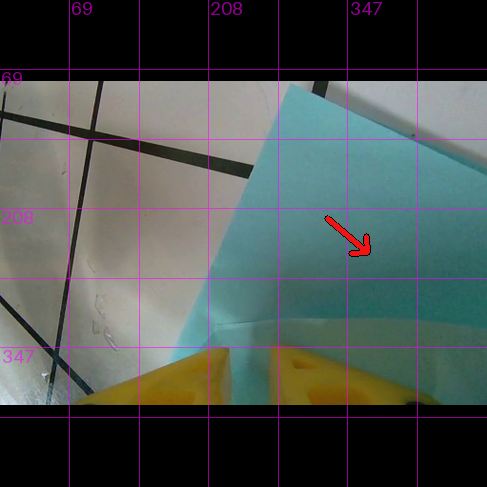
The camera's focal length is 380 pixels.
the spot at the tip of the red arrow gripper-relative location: right 2.5 centimeters; up 3.1 centimeters; forward 0.3 centimeters
